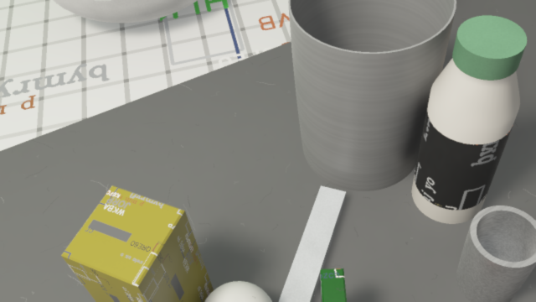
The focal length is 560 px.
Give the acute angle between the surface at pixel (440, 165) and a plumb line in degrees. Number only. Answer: 0
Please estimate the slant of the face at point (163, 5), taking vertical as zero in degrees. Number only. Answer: 16
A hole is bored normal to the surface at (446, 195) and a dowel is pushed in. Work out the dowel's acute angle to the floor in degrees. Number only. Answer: 0
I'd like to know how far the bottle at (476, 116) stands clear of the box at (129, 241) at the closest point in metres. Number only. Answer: 0.133
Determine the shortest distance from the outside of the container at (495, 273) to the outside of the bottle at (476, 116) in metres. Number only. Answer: 0.021
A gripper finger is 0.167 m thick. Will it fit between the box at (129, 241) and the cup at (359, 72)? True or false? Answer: false
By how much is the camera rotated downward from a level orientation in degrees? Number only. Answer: 51
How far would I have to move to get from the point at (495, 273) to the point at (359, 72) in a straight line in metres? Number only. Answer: 0.117
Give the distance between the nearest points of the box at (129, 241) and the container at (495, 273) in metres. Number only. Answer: 0.133
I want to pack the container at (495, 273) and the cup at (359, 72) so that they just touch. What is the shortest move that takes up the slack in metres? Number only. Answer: 0.060
